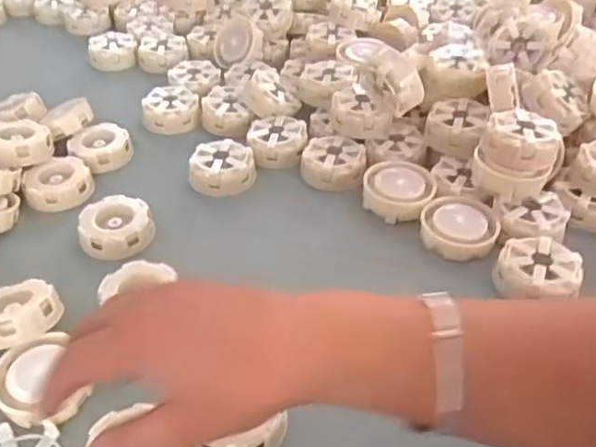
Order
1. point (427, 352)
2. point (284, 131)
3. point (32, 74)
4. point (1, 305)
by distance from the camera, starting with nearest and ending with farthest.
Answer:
point (427, 352), point (1, 305), point (284, 131), point (32, 74)

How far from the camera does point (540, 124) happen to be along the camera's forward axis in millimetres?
513

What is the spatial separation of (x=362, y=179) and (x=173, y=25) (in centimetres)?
36.9

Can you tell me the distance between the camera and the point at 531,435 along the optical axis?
29.1 cm

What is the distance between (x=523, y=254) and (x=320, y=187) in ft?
0.62

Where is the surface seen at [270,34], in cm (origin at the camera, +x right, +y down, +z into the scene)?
(-3.3, -22.5, 72.1)

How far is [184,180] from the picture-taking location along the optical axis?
57.9 centimetres

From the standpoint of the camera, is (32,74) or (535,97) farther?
(32,74)

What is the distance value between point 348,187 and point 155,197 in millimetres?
183

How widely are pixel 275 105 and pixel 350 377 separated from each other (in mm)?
384

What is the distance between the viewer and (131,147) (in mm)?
586

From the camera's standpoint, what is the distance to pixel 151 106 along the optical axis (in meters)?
0.62

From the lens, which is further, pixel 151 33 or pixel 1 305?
pixel 151 33

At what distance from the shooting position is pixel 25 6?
799mm

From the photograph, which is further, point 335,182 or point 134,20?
point 134,20

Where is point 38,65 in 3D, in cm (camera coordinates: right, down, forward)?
(-31.3, -19.0, 71.9)

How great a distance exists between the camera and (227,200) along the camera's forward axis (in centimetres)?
56.5

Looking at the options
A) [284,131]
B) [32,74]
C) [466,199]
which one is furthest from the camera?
[32,74]

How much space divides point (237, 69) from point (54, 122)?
210 millimetres

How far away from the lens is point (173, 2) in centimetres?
77.9

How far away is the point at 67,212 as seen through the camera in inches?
20.74

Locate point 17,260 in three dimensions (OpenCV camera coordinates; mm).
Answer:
(-231, 31, 491)

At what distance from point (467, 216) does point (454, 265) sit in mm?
46
